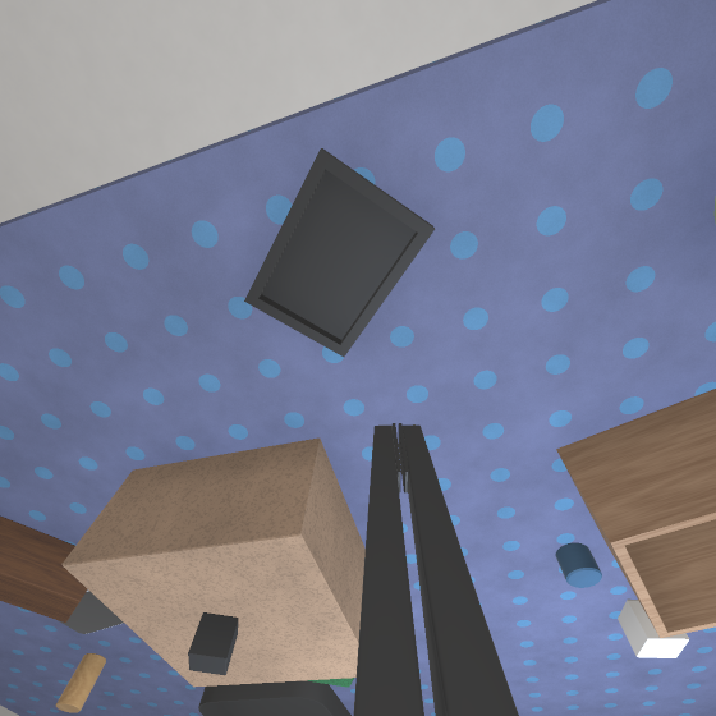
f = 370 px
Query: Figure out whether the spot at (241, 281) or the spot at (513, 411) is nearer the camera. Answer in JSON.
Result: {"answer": "spot at (241, 281)"}
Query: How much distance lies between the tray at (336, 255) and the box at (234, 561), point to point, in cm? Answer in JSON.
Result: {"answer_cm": 20.7}
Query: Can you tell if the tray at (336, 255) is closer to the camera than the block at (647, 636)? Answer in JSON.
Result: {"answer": true}
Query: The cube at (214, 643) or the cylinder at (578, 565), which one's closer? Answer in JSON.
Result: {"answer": "cube"}
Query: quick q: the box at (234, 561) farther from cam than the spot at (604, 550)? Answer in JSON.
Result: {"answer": false}
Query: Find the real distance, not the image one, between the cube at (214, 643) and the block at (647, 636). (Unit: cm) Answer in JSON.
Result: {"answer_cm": 40.0}
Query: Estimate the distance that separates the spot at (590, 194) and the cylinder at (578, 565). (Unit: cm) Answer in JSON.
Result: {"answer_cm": 31.0}
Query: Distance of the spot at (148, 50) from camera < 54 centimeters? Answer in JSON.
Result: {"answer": false}
